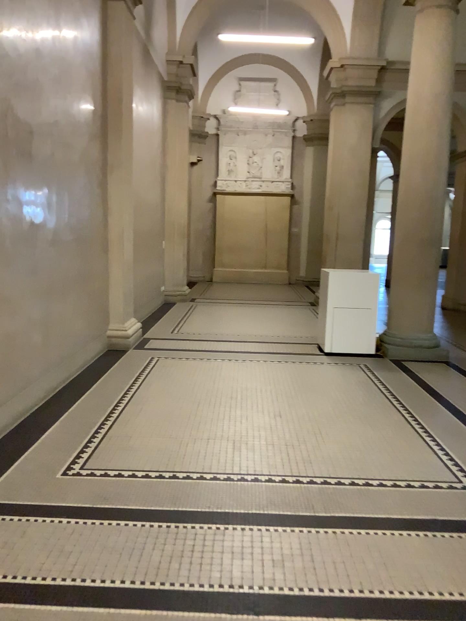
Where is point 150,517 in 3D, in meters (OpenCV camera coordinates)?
(-0.41, 1.03, 2.53)

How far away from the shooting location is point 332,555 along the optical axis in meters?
2.28

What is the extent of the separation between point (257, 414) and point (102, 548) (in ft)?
6.25

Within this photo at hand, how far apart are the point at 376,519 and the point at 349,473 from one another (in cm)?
49

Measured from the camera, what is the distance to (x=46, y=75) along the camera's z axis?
3.97 metres

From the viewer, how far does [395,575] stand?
2.16 m

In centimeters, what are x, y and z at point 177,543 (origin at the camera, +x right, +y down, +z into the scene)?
(-26, 106, 232)

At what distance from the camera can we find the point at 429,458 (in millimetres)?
3301

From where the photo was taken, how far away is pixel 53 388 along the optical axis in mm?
4445

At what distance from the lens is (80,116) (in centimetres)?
473

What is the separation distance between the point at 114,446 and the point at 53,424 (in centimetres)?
63

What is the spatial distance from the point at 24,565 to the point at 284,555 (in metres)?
1.11

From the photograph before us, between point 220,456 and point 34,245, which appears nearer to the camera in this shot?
point 220,456

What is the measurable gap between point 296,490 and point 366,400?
1.80 metres

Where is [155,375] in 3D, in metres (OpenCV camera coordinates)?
(-0.76, 0.65, 4.93)

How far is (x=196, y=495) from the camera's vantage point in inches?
109

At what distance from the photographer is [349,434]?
3664mm

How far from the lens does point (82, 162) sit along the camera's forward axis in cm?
490

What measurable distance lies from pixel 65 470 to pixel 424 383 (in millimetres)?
3435
